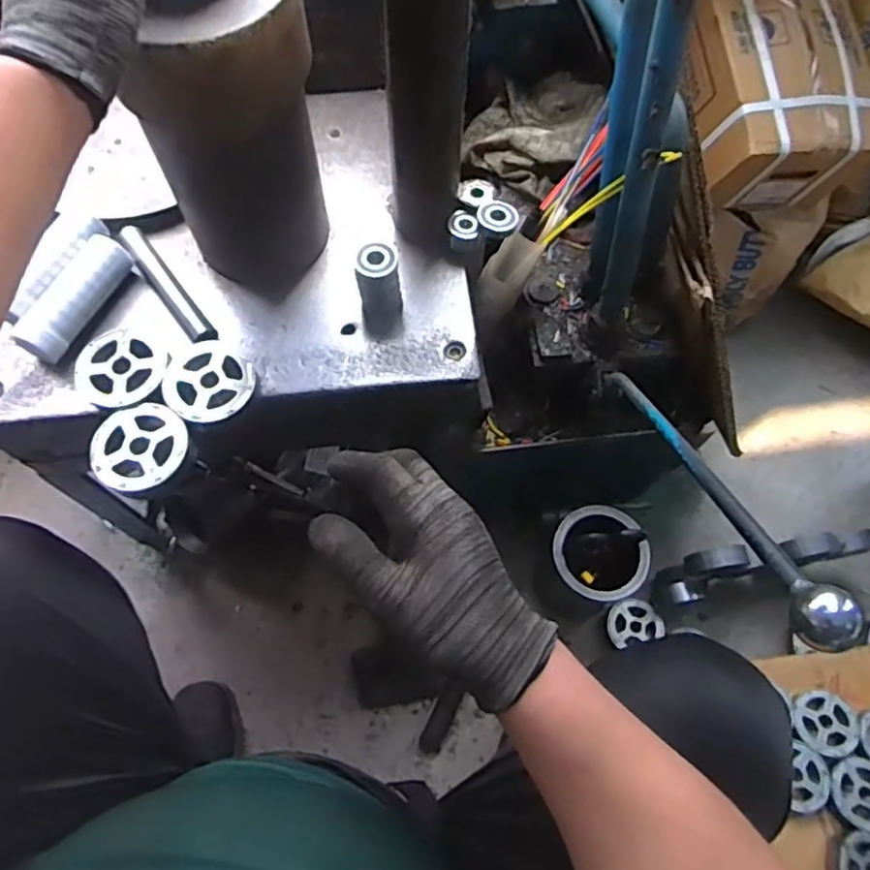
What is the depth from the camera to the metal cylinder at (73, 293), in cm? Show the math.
Opposite edges: (119, 244), (29, 352)
Real size across the line of sight ≈ 13.0 cm
Size in the image = √((119 − 29)² + (352 − 244)²) = 141 px
Focal length ≈ 650 px
Distance = focal length × real size / size in the image = 650 × 13.0 / 141 = 59.9 cm
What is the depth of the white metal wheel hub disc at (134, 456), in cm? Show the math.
Opposite edges: (88, 452), (192, 452)
Real size across the line of sight ≈ 8.7 cm
Size in the image = 192 − 88 = 104 px
Distance = focal length × real size / size in the image = 650 × 8.7 / 104 = 54.4 cm
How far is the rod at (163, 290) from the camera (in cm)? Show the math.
Opposite edges: (122, 228), (206, 340)
Real size across the line of sight ≈ 13.2 cm
Size in the image = √((206 − 122)² + (340 − 228)²) = 140 px
Distance = focal length × real size / size in the image = 650 × 13.2 / 140 = 61.3 cm
